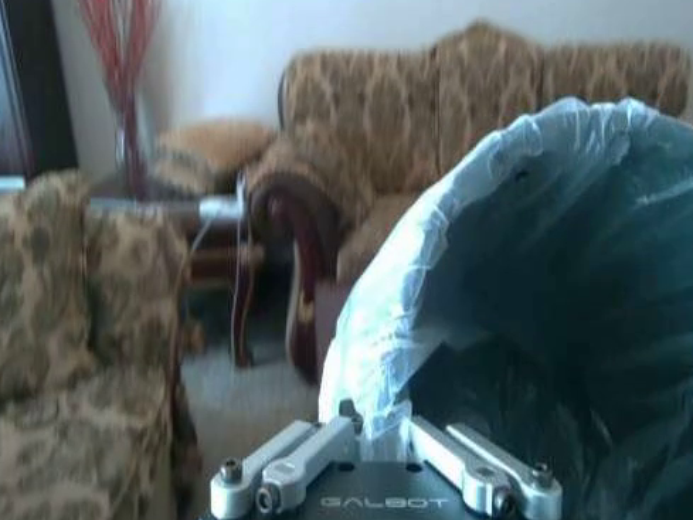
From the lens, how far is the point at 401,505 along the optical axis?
0.12 m

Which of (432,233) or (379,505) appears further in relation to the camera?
(432,233)

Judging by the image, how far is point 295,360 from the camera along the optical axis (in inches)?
72.08

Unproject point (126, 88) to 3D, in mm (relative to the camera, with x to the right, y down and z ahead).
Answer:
(-1072, -629, 2234)

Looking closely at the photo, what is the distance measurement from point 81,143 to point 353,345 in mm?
2723

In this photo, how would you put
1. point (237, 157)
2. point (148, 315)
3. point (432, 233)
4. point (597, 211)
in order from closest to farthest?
1. point (432, 233)
2. point (597, 211)
3. point (148, 315)
4. point (237, 157)

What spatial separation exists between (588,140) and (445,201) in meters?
0.07

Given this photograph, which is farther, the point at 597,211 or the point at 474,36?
the point at 474,36

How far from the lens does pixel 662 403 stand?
0.802ft

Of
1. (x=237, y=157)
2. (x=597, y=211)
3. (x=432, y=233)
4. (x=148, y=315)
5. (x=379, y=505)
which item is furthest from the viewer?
(x=237, y=157)

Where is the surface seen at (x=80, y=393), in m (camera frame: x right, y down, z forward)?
(-0.591, 0.222, 1.017)

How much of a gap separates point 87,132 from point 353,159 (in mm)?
1440

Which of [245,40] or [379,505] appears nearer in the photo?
[379,505]

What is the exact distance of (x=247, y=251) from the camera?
1.73m

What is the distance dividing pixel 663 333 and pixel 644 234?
0.05 m

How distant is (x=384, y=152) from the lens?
2.22 m

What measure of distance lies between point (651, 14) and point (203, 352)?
268.9 centimetres

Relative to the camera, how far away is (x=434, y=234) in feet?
0.57

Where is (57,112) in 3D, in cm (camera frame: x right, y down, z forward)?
(-144.1, -55.2, 227.7)

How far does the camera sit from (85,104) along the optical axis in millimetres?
2399

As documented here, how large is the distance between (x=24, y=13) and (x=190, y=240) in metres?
1.19

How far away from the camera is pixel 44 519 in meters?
0.76

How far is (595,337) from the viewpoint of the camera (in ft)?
0.85
